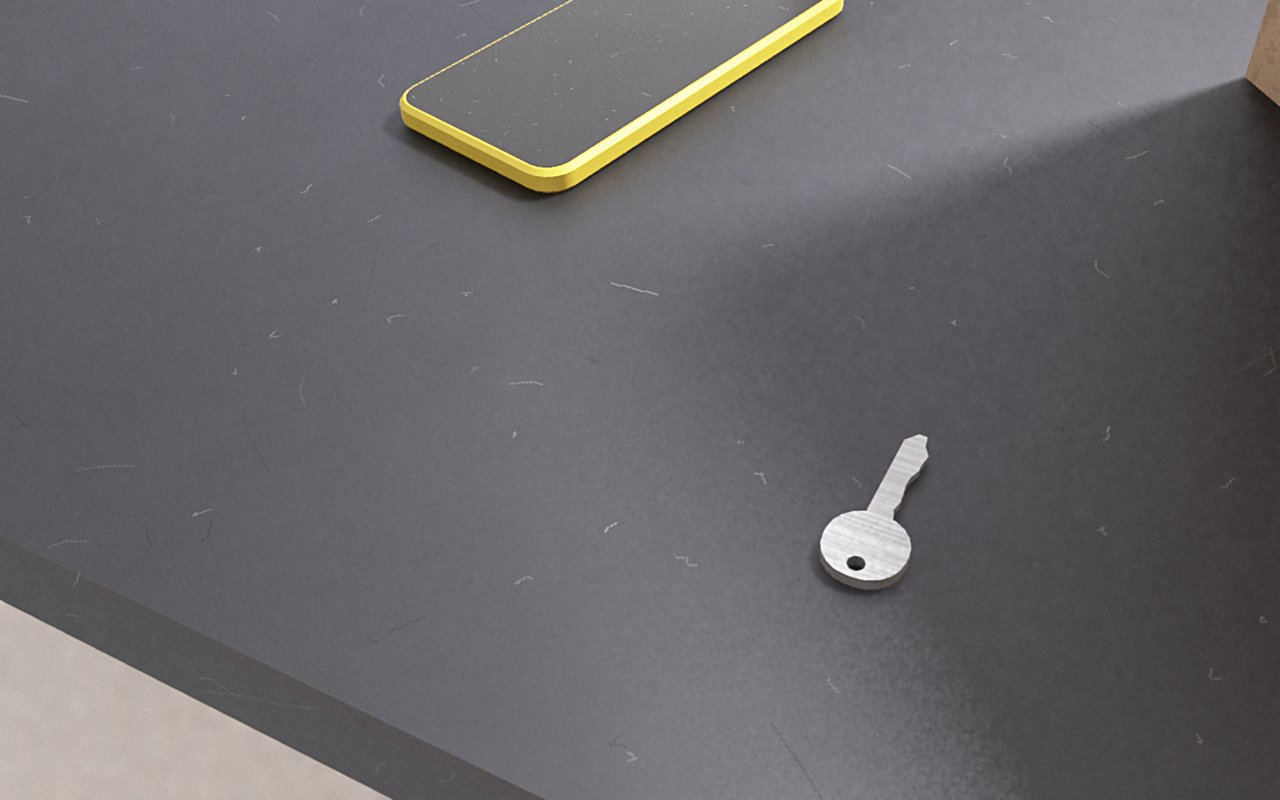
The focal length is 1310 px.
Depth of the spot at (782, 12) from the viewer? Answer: Depth: 16.8 inches.
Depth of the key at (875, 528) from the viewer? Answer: Depth: 10.8 inches.
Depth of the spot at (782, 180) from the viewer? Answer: Depth: 14.7 inches.
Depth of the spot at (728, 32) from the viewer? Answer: Depth: 16.5 inches.
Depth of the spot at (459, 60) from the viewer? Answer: Depth: 16.9 inches.
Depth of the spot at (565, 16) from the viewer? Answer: Depth: 17.0 inches.
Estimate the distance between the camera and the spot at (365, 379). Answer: It's 12.5 inches away.
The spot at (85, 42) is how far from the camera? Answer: 17.7 inches.
